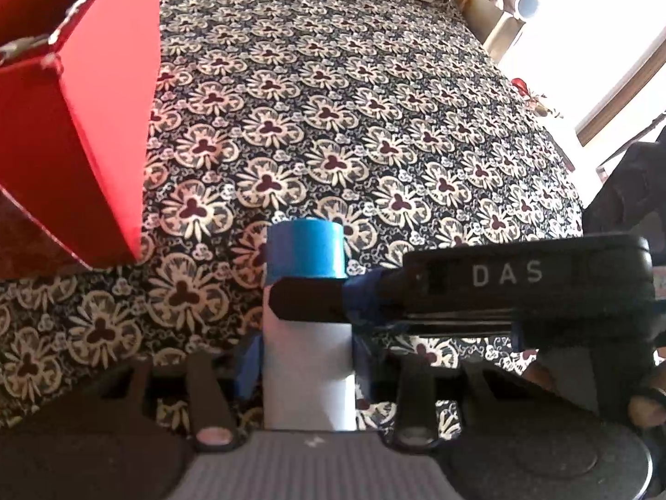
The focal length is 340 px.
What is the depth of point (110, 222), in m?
0.125
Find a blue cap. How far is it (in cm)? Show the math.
Location: (302, 247)
Endpoints: (266, 253), (343, 246)
Size in the image = √((343 − 266)² + (253 − 246)²) = 77 px
Physical size ≈ 3.5 cm
Distance from the camera = focal length × physical size ÷ size in the image = 340 × 3.5 ÷ 77 = 15.5 cm
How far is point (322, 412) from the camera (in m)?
0.118
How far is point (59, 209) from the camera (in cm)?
10.5
